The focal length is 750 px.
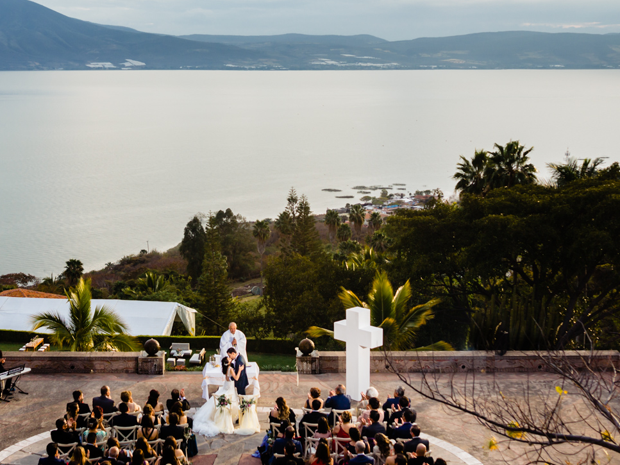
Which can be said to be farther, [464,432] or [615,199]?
[615,199]

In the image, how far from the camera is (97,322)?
19.4 m

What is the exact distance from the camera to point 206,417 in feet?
46.9

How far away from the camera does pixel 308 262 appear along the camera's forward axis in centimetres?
4643

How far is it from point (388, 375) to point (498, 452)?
446cm

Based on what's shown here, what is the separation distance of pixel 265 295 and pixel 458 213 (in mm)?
19960

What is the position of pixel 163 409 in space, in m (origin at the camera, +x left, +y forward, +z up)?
(2.73, 13.62, -3.32)

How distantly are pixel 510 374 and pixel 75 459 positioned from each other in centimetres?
1107

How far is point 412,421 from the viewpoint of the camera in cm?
1280

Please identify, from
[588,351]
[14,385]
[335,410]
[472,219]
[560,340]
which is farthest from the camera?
[472,219]

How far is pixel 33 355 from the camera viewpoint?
1720cm

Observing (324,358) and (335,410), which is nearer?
(335,410)

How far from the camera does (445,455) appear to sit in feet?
43.7

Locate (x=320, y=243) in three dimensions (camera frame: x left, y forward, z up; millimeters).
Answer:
(-979, 75893, -1145)

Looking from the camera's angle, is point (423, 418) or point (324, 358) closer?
point (423, 418)

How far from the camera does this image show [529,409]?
7638 mm

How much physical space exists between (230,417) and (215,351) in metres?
12.6

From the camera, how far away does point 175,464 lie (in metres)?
10.7

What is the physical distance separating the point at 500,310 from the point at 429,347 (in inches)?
95.1

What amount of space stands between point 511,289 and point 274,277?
18.1 m

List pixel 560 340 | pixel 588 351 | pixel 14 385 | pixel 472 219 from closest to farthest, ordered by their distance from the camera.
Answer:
pixel 14 385
pixel 588 351
pixel 560 340
pixel 472 219

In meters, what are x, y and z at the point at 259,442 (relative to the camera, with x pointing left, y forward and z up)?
(0.95, 13.92, -3.97)

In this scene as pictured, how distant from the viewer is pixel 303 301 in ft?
143
